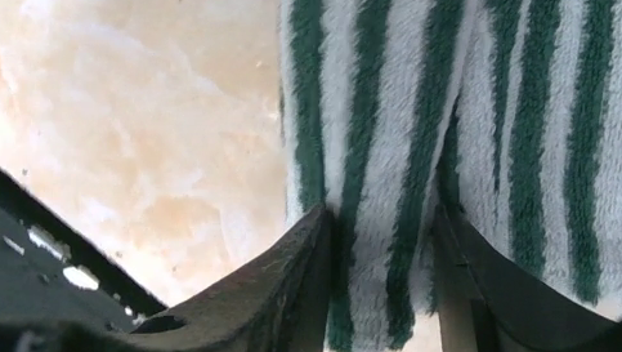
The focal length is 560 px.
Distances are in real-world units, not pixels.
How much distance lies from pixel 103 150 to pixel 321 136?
0.264 ft

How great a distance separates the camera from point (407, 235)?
142 millimetres

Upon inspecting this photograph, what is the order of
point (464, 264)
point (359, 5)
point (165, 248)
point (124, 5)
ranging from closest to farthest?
point (464, 264) → point (359, 5) → point (124, 5) → point (165, 248)

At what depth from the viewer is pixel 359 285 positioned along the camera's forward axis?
147 mm

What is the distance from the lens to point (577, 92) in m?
0.135

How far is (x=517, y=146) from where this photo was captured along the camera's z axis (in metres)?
0.142

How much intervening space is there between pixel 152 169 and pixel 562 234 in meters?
0.127

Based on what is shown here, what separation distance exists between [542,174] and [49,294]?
16.9cm

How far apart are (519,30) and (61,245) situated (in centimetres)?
16.4

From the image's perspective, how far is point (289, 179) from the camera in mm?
162

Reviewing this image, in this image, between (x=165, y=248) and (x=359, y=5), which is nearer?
(x=359, y=5)

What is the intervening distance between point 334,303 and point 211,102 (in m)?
0.072

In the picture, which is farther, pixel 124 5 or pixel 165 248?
pixel 165 248

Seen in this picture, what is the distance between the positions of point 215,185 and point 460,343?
0.360 ft

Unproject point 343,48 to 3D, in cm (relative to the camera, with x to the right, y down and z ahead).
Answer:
(0.8, -3.1, 13.6)

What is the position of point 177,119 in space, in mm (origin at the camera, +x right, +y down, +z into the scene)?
(-41, -18, 181)

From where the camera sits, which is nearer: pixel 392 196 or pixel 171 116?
pixel 392 196

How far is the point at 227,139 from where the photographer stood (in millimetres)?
180

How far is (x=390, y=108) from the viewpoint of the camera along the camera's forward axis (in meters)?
0.135

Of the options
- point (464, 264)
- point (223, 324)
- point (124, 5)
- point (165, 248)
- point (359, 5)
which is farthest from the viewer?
point (165, 248)

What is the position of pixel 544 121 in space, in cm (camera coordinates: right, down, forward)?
(6.2, -1.4, 13.9)

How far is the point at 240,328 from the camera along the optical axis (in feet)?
0.241

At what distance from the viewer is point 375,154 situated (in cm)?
13.8
